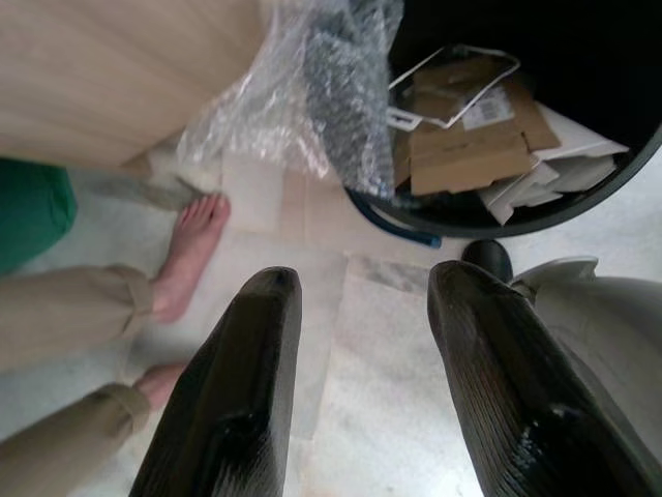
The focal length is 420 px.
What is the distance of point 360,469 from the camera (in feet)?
2.143

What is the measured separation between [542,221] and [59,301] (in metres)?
0.514

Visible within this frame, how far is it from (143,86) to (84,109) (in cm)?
7.0

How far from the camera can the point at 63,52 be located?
38.0 cm

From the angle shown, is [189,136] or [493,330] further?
[189,136]

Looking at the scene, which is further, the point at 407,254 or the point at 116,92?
the point at 407,254

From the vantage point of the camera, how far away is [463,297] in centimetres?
7.9

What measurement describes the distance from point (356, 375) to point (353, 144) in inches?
16.17

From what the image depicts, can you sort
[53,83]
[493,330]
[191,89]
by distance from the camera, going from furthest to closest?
[191,89] > [53,83] > [493,330]

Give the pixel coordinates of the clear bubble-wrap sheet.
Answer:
[311, 93]

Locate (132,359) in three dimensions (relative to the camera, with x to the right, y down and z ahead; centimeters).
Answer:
(-38.6, 21.9, 81.3)

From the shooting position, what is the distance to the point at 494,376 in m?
0.064

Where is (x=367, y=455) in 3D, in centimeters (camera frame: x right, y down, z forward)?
(5.4, 32.2, 64.9)

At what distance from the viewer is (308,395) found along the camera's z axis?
0.676 meters

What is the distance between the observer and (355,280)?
2.154ft

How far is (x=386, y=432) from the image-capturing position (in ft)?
2.099

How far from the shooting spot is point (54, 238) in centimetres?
85.5

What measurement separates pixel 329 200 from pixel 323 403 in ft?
1.055
